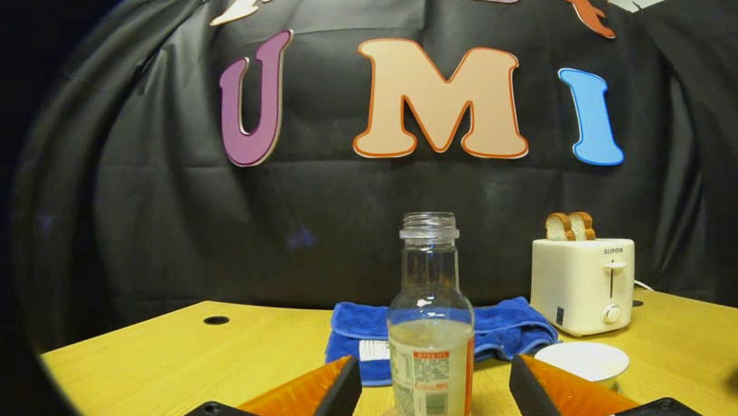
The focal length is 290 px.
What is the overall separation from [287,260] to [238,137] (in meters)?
0.341

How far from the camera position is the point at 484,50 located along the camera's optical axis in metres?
0.574

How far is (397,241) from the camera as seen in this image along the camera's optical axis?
1.944 feet

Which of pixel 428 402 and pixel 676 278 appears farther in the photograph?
pixel 676 278

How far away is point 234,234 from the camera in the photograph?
2.124ft

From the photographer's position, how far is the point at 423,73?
57.6 centimetres

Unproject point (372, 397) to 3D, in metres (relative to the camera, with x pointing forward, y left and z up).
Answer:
(0.263, 0.009, -0.240)

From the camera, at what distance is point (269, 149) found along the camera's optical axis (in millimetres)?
564

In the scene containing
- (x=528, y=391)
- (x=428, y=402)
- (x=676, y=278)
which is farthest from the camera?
(x=676, y=278)

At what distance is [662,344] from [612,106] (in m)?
0.682

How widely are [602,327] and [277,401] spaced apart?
45.1 cm

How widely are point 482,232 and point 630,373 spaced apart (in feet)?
1.385

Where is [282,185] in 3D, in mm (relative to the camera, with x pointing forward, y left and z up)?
(628, 196, 58)

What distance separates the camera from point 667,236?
441mm

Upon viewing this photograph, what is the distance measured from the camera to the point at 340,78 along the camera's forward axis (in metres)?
0.605

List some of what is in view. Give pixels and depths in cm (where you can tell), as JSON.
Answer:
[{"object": "bottle", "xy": [431, 330], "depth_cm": 17.1}, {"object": "fluffy blue towel", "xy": [507, 326], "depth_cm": 34.4}, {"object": "table", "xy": [154, 357]}]

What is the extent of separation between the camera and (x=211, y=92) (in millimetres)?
662

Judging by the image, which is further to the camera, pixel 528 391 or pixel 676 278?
pixel 676 278
